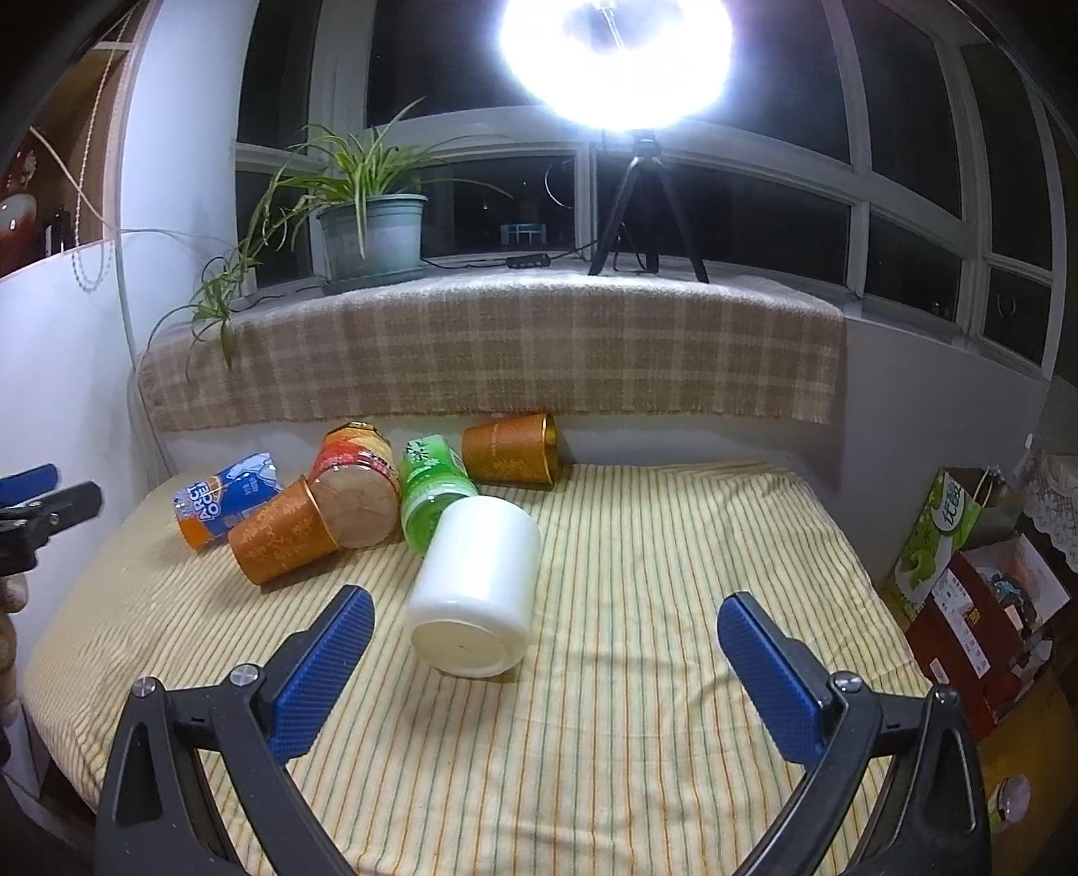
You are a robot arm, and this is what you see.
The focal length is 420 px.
Q1. If I drag the orange cup located at (286, 534) straight away from the white jar located at (473, 594), which way does it move in the image, left or right?
A1. Left

Q2. Suppose a hand passes sideways just in front of the lens, blocking the white jar located at (473, 594) later than the orange cup located at (286, 534). From which side, right or left, did it enter?
A2. Left

Q3. If the lens is focused on the green bottle located at (432, 472), should I tell the photographer to turn the focus farther or nearer to sharpen the white jar located at (473, 594)?
A3. Nearer

